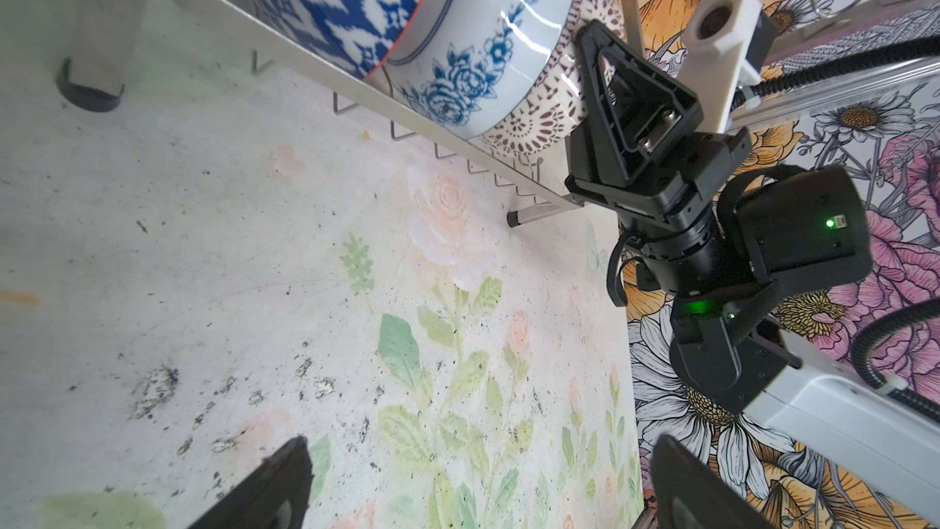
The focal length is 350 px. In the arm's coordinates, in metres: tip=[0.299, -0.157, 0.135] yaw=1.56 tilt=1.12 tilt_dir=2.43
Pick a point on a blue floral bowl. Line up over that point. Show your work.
Blue floral bowl: at (482, 69)
Spot straight below the gripper: (266, 424)
Gap right in the image ≈ 0.014 m
Gap up in the image ≈ 0.138 m
Image right, in the arm's axes = (cos(yaw), sin(yaw)) = (cos(1.56), sin(1.56)) = (0.011, 1.000)
Image up, in the arm's axes = (-sin(yaw), cos(yaw)) = (-1.000, 0.011)
Move = gap right × image right + gap up × image up = 0.014 × (0.011, 1.000) + 0.138 × (-1.000, 0.011) = (-0.138, 0.016) m
Target = tip + move = (0.299, -0.157) + (-0.138, 0.016) = (0.161, -0.141) m
Length of the move = √((-0.138)² + 0.016²) = 0.139 m
Already lined up (within 0.02 m)? 0.139 ≥ 0.02, so no
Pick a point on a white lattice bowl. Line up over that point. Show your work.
White lattice bowl: at (537, 122)
Spot straight below the gripper: (266, 424)
Gap right in the image ≈ 0.073 m
Gap up in the image ≈ 0.151 m
Image right, in the arm's axes = (cos(yaw), sin(yaw)) = (cos(1.56), sin(1.56)) = (0.011, 1.000)
Image up, in the arm's axes = (-sin(yaw), cos(yaw)) = (-1.000, 0.011)
Move = gap right × image right + gap up × image up = 0.073 × (0.011, 1.000) + 0.151 × (-1.000, 0.011) = (-0.150, 0.075) m
Target = tip + move = (0.299, -0.157) + (-0.150, 0.075) = (0.149, -0.082) m
Length of the move = √((-0.150)² + 0.075²) = 0.168 m
Already lined up (within 0.02 m)? 0.168 ≥ 0.02, so no
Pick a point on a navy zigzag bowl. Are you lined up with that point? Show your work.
Navy zigzag bowl: at (348, 4)
Spot straight below the gripper: (266, 424)
Gap right in the image ≈ -0.042 m, ignoring height (the point only appears right of the landing spot because of the viewpoint)
Gap up in the image ≈ 0.124 m
Image right, in the arm's axes = (cos(yaw), sin(yaw)) = (cos(1.56), sin(1.56)) = (0.011, 1.000)
Image up, in the arm's axes = (-sin(yaw), cos(yaw)) = (-1.000, 0.011)
Move = gap right × image right + gap up × image up = -0.042 × (0.011, 1.000) + 0.124 × (-1.000, 0.011) = (-0.124, -0.041) m
Target = tip + move = (0.299, -0.157) + (-0.124, -0.041) = (0.175, -0.198) m
Length of the move = √((-0.124)² + (-0.041)²) = 0.131 m
Lined up (within 0.02 m)? 0.131 ≥ 0.02, so no
